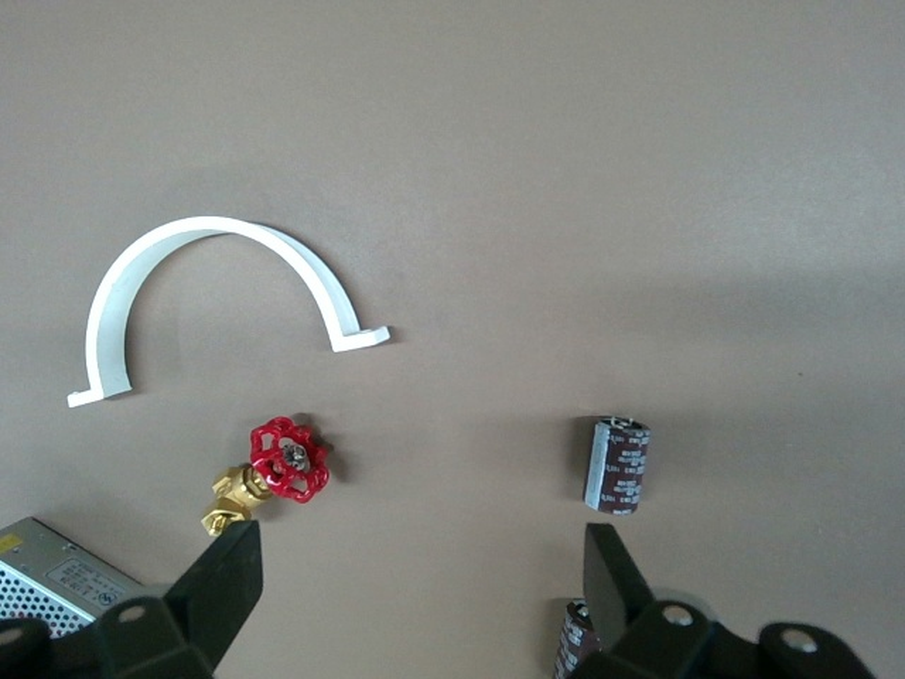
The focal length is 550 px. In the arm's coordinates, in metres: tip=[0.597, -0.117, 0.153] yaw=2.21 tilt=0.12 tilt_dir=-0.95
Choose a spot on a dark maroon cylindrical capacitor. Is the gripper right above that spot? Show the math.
Dark maroon cylindrical capacitor: pixel (620, 439)
Spot straight below the gripper: (473, 427)
Offset right in the picture ≈ 0.079 m
Offset up in the picture ≈ 0.002 m
Picture right, in the arm's axes = (cos(yaw), sin(yaw)) = (cos(2.21), sin(2.21)) = (-0.597, 0.803)
Picture up, in the arm's axes = (-sin(yaw), cos(yaw)) = (-0.803, -0.597)
Move = offset right × picture right + offset up × picture up = 0.079 × (-0.597, 0.803) + 0.002 × (-0.803, -0.597) = (-0.049, 0.062) m
Target = tip + move = (0.597, -0.117) + (-0.049, 0.062) = (0.548, -0.055) m
Distance to move = √((-0.049)² + 0.062²) = 0.079 m
Lined up (within 0.02 m)? 0.079 ≥ 0.02, so no
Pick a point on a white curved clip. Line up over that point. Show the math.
White curved clip: pixel (105, 335)
Spot straight below the gripper: (473, 427)
Offset right in the picture ≈ -0.222 m
Offset up in the picture ≈ 0.058 m
Picture right, in the arm's axes = (cos(yaw), sin(yaw)) = (cos(2.21), sin(2.21)) = (-0.597, 0.803)
Picture up, in the arm's axes = (-sin(yaw), cos(yaw)) = (-0.803, -0.597)
Move = offset right × picture right + offset up × picture up = -0.222 × (-0.597, 0.803) + 0.058 × (-0.803, -0.597) = (0.086, -0.213) m
Target = tip + move = (0.597, -0.117) + (0.086, -0.213) = (0.683, -0.330) m
Distance to move = √(0.086² + (-0.213)²) = 0.230 m
Lined up before the move (within 0.02 m)? 0.230 ≥ 0.02, so no
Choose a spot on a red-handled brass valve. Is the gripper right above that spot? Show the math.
Red-handled brass valve: pixel (287, 467)
Spot straight below the gripper: (473, 427)
Offset right in the picture ≈ -0.098 m
Offset up in the picture ≈ -0.013 m
Picture right, in the arm's axes = (cos(yaw), sin(yaw)) = (cos(2.21), sin(2.21)) = (-0.597, 0.803)
Picture up, in the arm's axes = (-sin(yaw), cos(yaw)) = (-0.803, -0.597)
Move = offset right × picture right + offset up × picture up = -0.098 × (-0.597, 0.803) + (-0.013) × (-0.803, -0.597) = (0.069, -0.071) m
Target = tip + move = (0.597, -0.117) + (0.069, -0.071) = (0.666, -0.188) m
Distance to move = √(0.069² + (-0.071)²) = 0.099 m
Lined up (within 0.02 m)? 0.099 ≥ 0.02, so no
